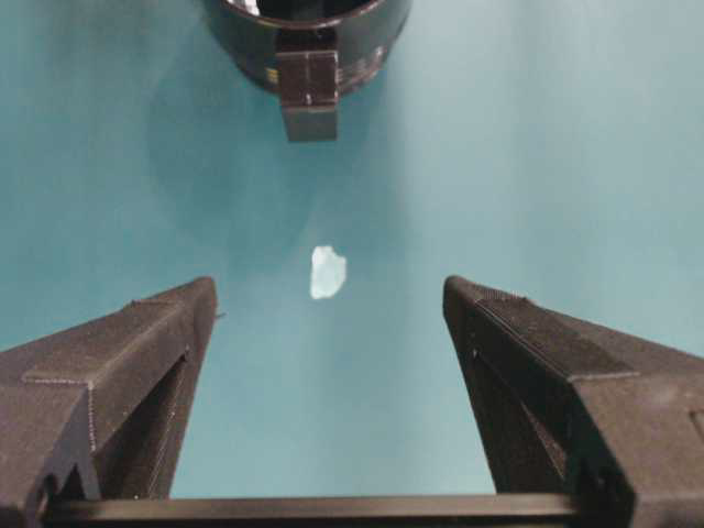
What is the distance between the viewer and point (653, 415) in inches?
3.44

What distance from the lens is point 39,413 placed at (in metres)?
0.083

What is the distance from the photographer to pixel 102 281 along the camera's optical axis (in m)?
0.240

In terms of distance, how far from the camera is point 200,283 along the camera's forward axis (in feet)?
0.503

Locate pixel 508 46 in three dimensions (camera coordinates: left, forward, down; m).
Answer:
(-0.061, 0.252, -0.077)

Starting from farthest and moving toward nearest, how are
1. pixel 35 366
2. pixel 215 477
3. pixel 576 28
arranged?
pixel 576 28 → pixel 215 477 → pixel 35 366

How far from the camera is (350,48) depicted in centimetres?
20.4

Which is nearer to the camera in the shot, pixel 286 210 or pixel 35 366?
pixel 35 366

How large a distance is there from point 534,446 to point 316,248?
12.8 centimetres

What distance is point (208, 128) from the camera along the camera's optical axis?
0.247 m

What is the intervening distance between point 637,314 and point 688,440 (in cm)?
17.5

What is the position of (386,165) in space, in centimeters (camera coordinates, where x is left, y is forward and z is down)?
(-1.7, 24.7, -3.3)

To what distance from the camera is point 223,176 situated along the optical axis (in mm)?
245

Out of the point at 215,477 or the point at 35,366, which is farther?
the point at 215,477

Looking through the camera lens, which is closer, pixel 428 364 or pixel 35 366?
pixel 35 366

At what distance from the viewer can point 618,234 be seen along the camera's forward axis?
24.5 centimetres

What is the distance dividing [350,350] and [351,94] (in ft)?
0.297

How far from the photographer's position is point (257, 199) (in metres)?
0.245

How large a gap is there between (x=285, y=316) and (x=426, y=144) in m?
0.078

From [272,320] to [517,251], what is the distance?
8.8 cm

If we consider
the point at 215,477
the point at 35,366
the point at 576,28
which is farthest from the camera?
the point at 576,28

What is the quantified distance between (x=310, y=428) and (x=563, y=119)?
0.140 m

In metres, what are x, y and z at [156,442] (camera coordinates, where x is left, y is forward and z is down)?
(0.033, 0.128, 0.033)
